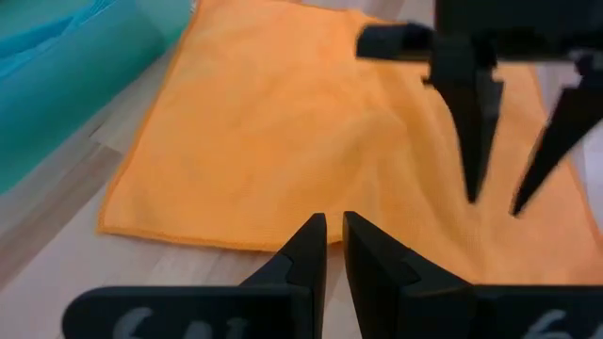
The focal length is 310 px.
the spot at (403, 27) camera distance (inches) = 6.7
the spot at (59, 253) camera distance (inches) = 7.2
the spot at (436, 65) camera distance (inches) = 6.5
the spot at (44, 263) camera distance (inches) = 7.1
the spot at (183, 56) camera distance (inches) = 11.4
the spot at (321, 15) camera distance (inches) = 14.0
